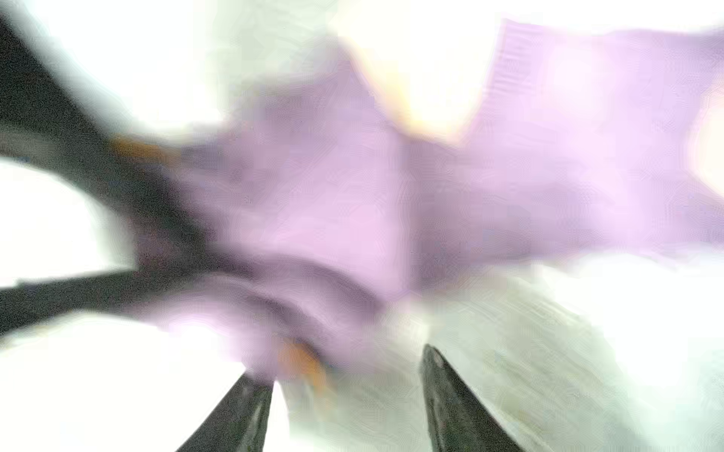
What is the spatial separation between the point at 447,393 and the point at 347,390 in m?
0.048

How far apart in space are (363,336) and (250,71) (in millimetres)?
112

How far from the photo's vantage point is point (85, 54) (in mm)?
100

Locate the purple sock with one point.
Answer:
(332,195)

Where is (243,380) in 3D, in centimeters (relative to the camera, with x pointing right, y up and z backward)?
(-3.1, -4.4, -7.5)

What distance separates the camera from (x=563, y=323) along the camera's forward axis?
4.37 inches

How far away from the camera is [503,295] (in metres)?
0.109

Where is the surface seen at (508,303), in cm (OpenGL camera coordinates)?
(6.9, -3.4, -10.9)

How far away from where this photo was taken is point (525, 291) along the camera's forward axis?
0.359 feet

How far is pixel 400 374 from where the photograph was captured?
108 mm

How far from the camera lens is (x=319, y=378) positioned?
106mm

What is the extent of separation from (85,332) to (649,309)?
239mm

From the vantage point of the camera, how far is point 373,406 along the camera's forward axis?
0.351 ft

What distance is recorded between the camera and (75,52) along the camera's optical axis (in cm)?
10.0
